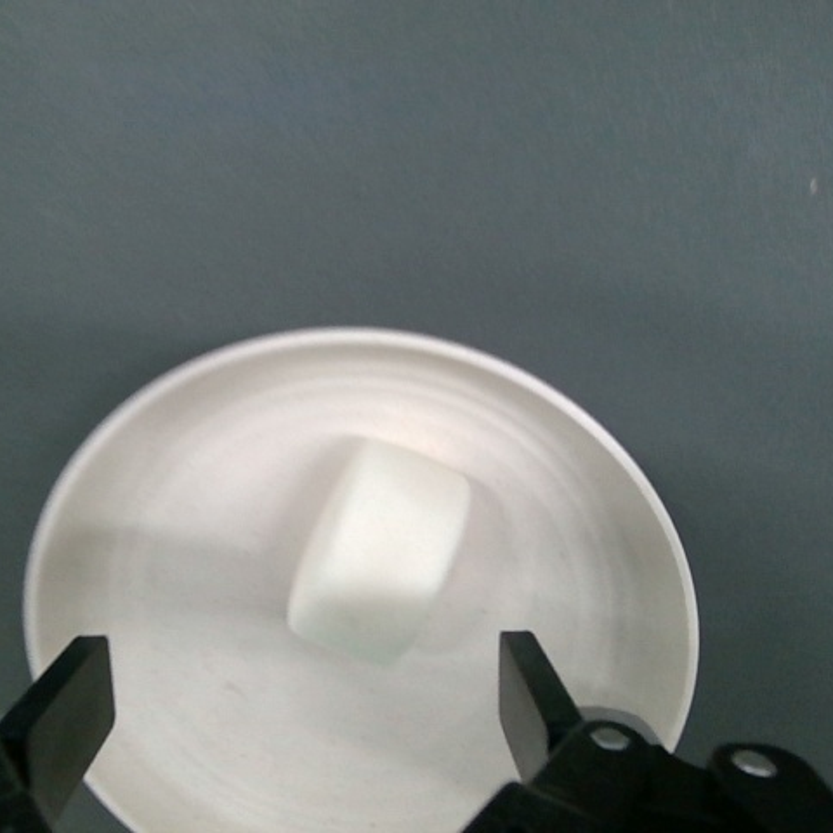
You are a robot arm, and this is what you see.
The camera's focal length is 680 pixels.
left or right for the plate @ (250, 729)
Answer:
Left
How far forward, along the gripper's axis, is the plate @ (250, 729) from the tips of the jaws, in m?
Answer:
About 0.062 metres
